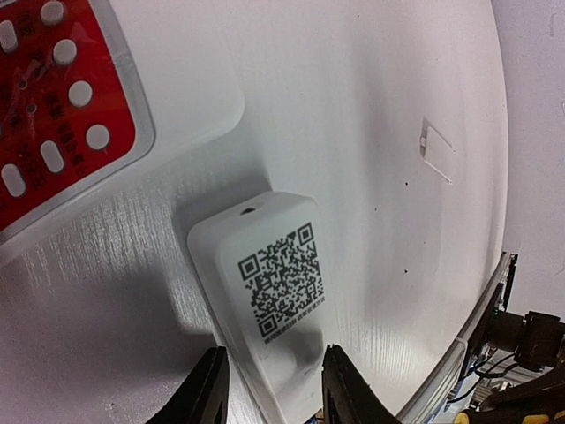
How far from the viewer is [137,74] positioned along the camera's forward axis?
0.055 m

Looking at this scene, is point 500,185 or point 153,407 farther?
point 500,185

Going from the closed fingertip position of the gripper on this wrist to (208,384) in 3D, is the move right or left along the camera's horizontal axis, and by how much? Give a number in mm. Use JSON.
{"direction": "left", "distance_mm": 17}

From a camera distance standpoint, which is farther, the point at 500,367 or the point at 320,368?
the point at 500,367

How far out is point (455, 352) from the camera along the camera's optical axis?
305mm

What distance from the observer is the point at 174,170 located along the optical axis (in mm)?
79

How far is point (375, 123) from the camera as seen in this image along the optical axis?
0.135 metres

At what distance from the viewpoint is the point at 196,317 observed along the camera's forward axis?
0.088 metres

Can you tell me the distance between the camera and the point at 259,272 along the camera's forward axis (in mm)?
75

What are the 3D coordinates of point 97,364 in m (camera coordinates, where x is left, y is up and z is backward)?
(0.051, -0.046, -0.069)

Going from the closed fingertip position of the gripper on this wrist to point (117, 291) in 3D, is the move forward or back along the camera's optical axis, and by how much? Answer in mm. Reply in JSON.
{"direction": "back", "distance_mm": 21}

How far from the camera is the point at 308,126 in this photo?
0.354 feet

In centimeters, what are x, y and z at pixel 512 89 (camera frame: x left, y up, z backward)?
(-42.3, 20.8, -39.0)

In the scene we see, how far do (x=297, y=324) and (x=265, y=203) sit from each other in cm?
3.8

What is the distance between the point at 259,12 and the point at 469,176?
25.0 cm

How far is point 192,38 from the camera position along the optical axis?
0.204ft

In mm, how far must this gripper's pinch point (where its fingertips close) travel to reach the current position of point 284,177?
64

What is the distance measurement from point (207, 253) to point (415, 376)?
26.8 cm

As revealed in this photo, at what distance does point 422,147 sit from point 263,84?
12.2cm

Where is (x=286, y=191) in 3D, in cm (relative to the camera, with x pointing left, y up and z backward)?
(-0.4, 0.5, -10.5)

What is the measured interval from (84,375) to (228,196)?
0.233ft

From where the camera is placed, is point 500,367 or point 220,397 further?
point 500,367

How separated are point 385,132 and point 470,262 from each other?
250 millimetres

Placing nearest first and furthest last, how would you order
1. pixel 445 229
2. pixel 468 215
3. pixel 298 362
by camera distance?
1. pixel 298 362
2. pixel 445 229
3. pixel 468 215

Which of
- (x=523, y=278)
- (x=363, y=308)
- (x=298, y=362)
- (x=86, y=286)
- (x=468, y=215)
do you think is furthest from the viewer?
(x=523, y=278)

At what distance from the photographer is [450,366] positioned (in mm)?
291

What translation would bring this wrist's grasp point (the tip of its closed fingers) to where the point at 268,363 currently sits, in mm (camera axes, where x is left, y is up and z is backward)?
(1, 6, 12)
